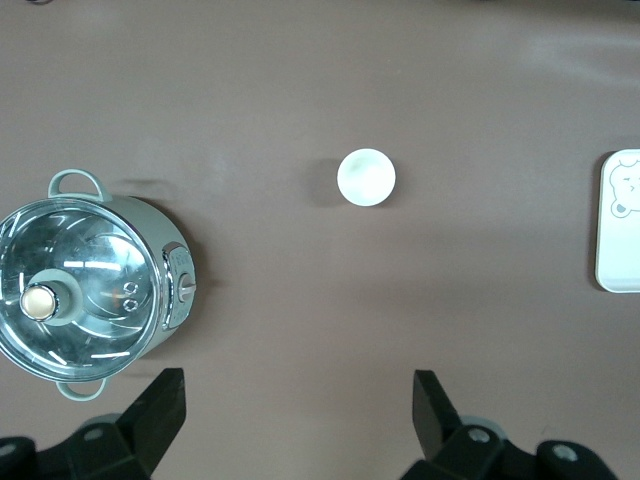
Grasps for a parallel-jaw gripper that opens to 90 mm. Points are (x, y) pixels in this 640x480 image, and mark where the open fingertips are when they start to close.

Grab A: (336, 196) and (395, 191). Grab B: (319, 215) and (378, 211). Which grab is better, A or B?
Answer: A

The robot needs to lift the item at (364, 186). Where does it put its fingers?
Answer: [[345, 154], [382, 203]]

